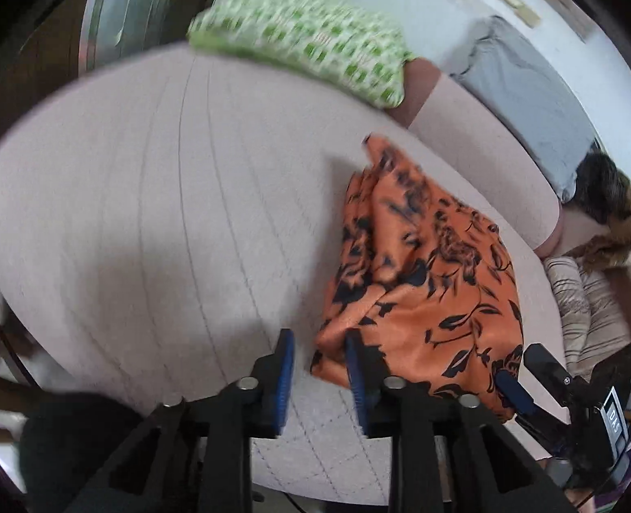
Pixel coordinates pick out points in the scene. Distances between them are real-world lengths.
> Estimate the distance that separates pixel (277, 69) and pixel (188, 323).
21.4 in
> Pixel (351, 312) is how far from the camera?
5.4 in
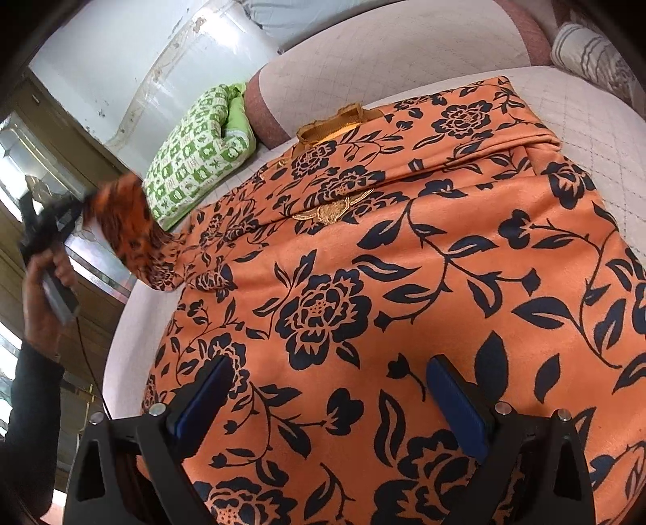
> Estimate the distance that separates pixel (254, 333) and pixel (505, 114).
12.7 in
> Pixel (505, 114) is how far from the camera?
6.2 in
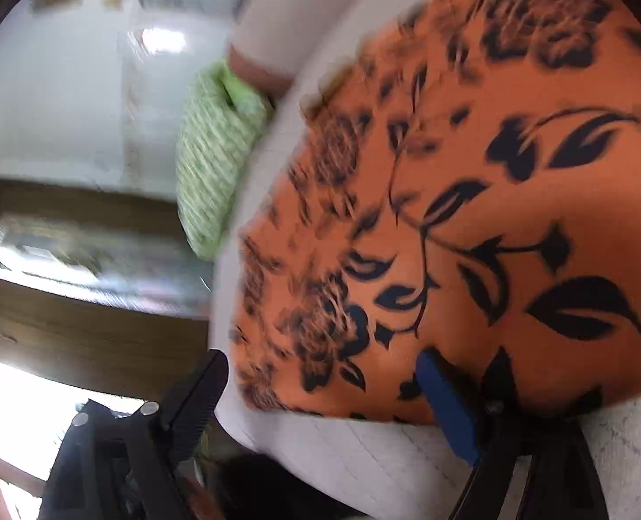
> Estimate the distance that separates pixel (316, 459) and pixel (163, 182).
59.1 in
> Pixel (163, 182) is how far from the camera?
49.8 in
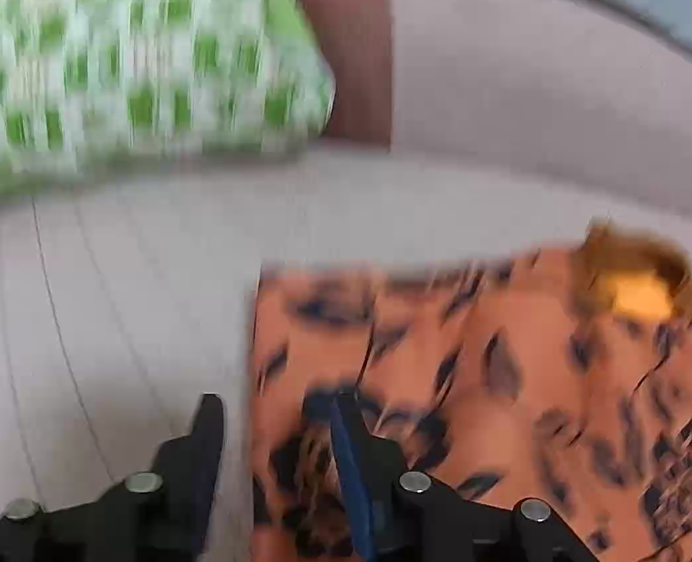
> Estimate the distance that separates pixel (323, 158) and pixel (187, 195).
5.1 in
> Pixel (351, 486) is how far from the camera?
3.2 in
